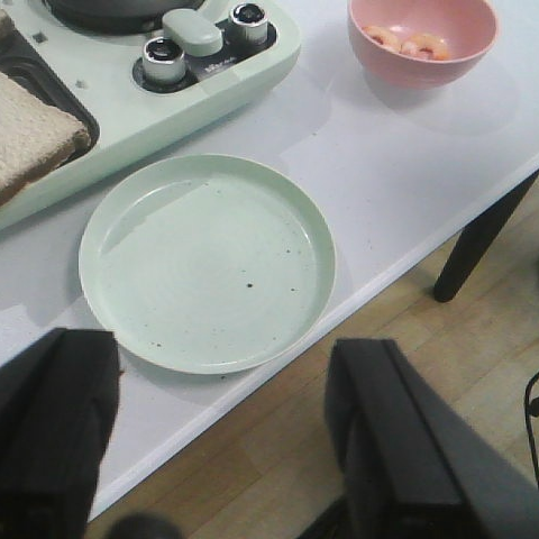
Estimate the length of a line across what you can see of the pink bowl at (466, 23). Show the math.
True size ≈ 12.0 cm
Edges: (352, 44), (492, 44)
Size in the image = 492 − 352 = 140 px
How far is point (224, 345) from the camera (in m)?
0.378
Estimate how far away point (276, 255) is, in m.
0.418
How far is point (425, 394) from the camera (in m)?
0.092
